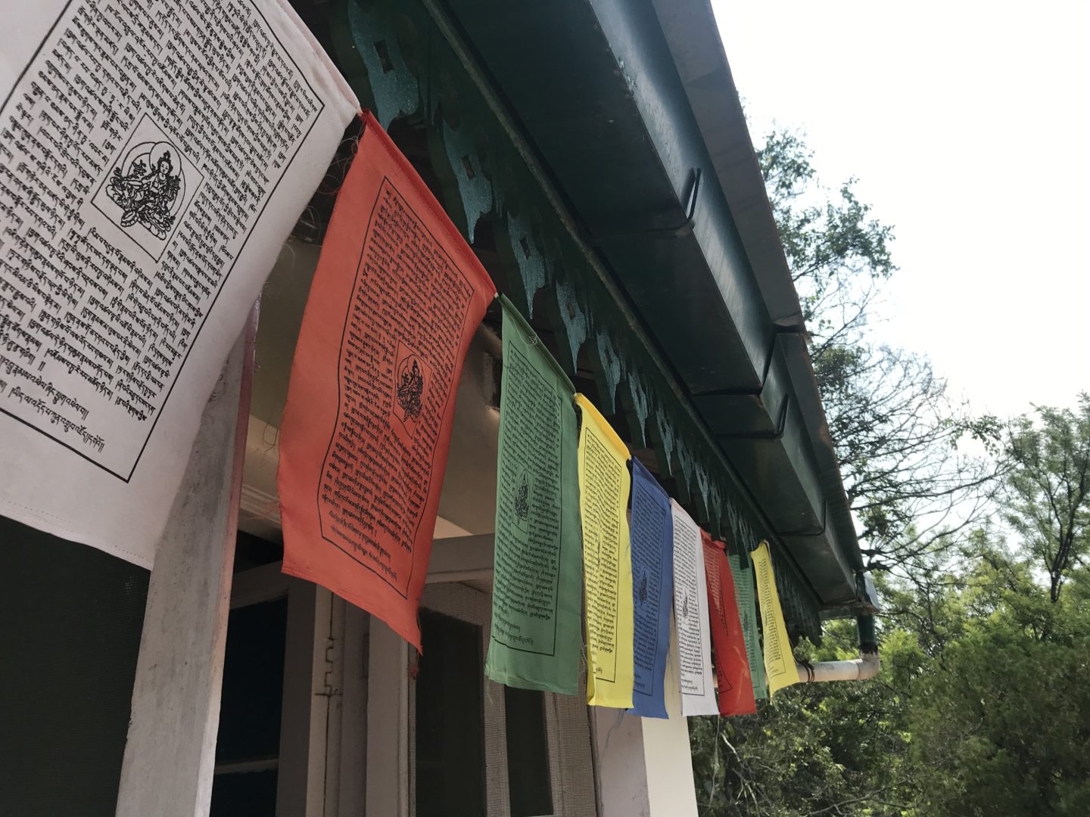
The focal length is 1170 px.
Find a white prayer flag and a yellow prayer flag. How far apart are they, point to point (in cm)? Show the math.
White prayer flag: at (692, 616), depth ≈ 161.2 cm
Yellow prayer flag: at (606, 560), depth ≈ 122.5 cm
Offset in the image plane ≈ 18.8 cm
Depth offset = 161.2 - 122.5 = 38.7 cm
Distance = √(offset in the image plane² + depth offset²) = √(18.8² + 38.7²) = 43.0 cm
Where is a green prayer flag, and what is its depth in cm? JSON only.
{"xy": [534, 523], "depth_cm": 107.6}
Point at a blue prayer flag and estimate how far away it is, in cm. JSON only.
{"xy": [651, 591], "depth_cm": 142.9}
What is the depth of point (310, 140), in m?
0.791
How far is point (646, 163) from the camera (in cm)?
107.4
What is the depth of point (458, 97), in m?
0.973
